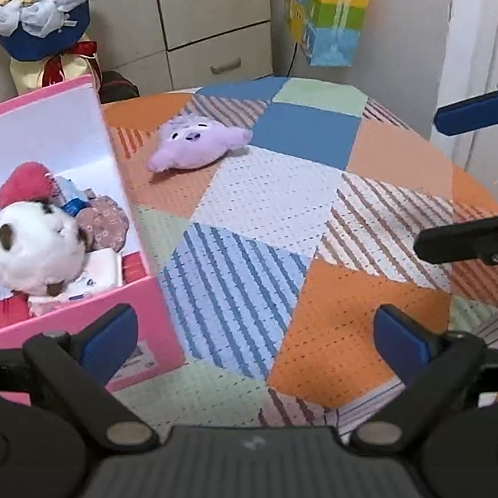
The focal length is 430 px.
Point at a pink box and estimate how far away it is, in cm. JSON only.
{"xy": [54, 127], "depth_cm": 42.8}
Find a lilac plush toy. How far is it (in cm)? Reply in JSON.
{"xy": [191, 142], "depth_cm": 43.3}
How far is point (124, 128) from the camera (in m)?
0.545
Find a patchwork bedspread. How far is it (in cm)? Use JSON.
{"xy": [280, 246], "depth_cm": 38.1}
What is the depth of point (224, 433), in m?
0.060
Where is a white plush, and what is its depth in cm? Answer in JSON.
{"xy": [45, 251], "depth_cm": 28.5}
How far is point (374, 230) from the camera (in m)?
0.387
